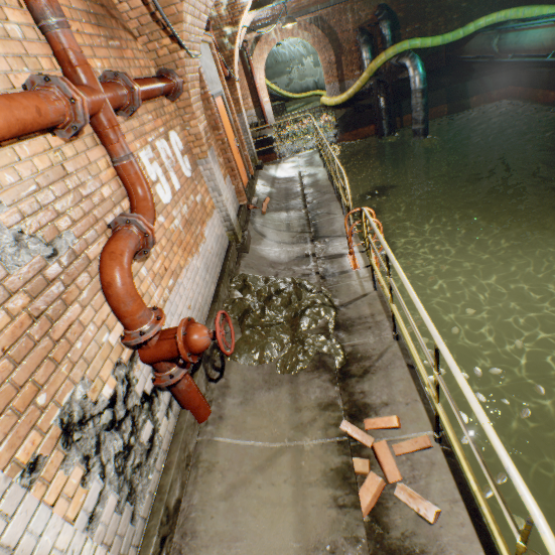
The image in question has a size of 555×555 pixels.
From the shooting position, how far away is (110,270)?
90.9 inches

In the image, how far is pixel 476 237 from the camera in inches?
550

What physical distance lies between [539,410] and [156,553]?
9.07 m

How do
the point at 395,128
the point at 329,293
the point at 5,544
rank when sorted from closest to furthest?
1. the point at 5,544
2. the point at 329,293
3. the point at 395,128

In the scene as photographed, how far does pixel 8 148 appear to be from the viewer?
1.85 meters

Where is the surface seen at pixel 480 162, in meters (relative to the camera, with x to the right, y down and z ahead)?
(11.03, -6.24, 17.14)

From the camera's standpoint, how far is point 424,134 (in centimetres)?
1365

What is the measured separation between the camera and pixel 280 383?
364 cm

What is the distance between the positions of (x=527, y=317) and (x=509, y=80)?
12171 mm

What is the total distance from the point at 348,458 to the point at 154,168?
351 cm

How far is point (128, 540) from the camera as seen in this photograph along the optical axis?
213 cm

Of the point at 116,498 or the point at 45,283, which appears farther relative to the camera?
the point at 116,498

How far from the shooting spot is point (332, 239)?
248 inches

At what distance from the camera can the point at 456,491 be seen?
2552mm

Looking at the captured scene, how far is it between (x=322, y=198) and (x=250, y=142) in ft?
11.4

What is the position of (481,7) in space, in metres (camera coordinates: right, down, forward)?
(9.94, -13.14, 15.19)

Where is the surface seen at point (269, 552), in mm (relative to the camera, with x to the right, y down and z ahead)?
(-57, 2015, 2420)

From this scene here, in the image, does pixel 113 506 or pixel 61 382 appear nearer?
pixel 61 382

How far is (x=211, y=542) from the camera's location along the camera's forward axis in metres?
2.41

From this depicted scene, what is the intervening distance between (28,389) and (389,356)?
3.31 metres

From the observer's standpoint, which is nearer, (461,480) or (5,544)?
(5,544)

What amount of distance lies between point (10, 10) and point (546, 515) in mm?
9996

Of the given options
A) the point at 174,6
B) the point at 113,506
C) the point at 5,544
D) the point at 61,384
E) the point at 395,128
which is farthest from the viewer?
the point at 395,128
